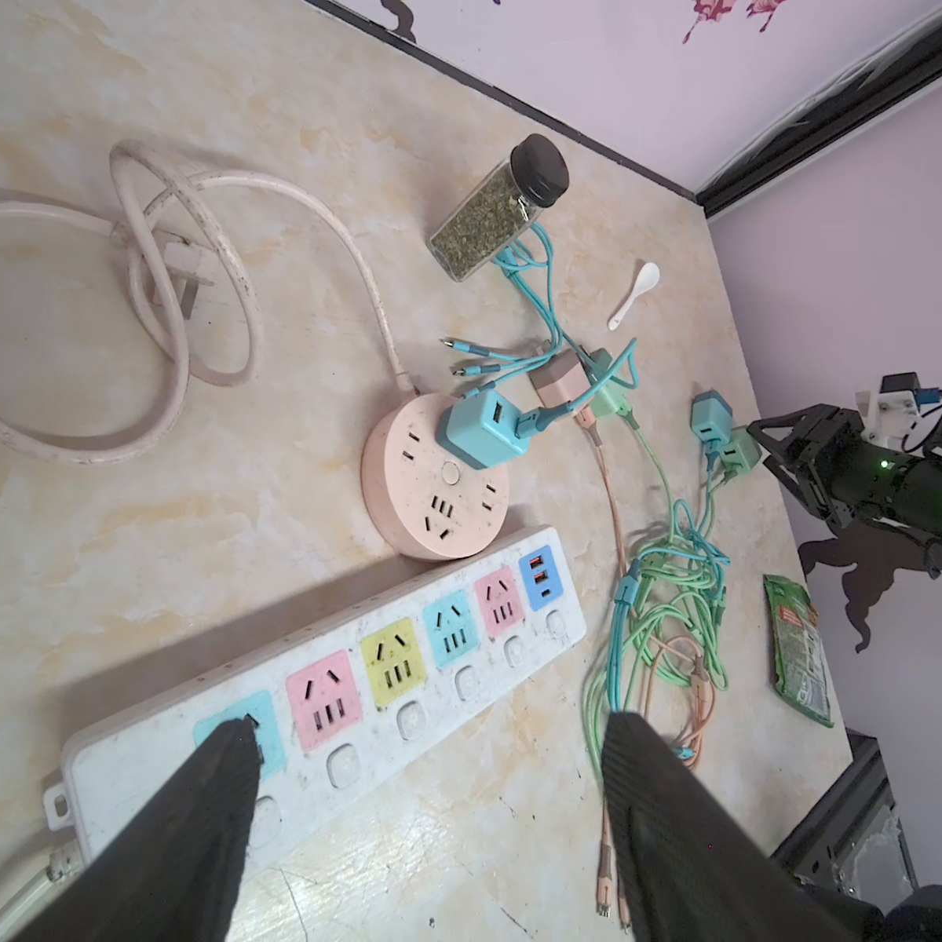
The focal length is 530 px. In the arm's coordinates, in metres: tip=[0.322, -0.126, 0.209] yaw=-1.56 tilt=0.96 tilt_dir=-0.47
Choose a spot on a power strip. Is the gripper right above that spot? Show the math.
Power strip: at (368, 684)
Spot straight below the gripper: (204, 695)
Gap right in the picture: about 0.080 m
Gap up in the picture: about 0.001 m
Picture right, in the arm's axes = (cos(yaw), sin(yaw)) = (cos(-1.56), sin(-1.56)) = (0.011, -1.000)
Picture up, in the arm's axes = (-sin(yaw), cos(yaw)) = (1.000, 0.011)
Move = gap right * picture right + gap up * picture up = 0.080 * (0.011, -1.000) + 0.001 * (1.000, 0.011) = (0.002, -0.080) m
Goal = tip + move = (0.322, -0.126) + (0.002, -0.080) = (0.324, -0.206) m
Distance to move = sqrt(0.002^2 + (-0.080)^2) = 0.080 m
Lined up (within 0.02 m)? 0.080 >= 0.02, so no
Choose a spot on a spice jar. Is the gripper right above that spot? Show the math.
Spice jar: at (525, 184)
Spot straight below the gripper: (204, 695)
Gap right in the picture: about 0.144 m
Gap up in the picture: about 0.283 m
Picture right, in the arm's axes = (cos(yaw), sin(yaw)) = (cos(-1.56), sin(-1.56)) = (0.011, -1.000)
Picture up, in the arm's axes = (-sin(yaw), cos(yaw)) = (1.000, 0.011)
Move = gap right * picture right + gap up * picture up = 0.144 * (0.011, -1.000) + 0.283 * (1.000, 0.011) = (0.285, -0.141) m
Goal = tip + move = (0.322, -0.126) + (0.285, -0.141) = (0.607, -0.267) m
Distance to move = sqrt(0.285^2 + (-0.141)^2) = 0.318 m
Lined up (within 0.02 m)? 0.318 >= 0.02, so no
